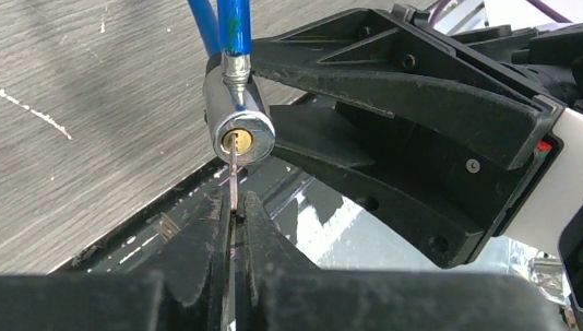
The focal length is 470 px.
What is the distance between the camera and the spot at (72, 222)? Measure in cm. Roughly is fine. 27 cm or so.
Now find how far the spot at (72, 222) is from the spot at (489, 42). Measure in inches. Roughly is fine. About 14 in, straight-line.
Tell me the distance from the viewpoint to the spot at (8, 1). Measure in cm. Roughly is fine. Roughly 24 cm.
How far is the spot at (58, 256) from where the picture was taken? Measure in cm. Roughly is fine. Its depth is about 26 cm.
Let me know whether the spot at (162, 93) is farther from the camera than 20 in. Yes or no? No.
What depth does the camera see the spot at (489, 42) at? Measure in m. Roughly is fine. 0.41 m or so.
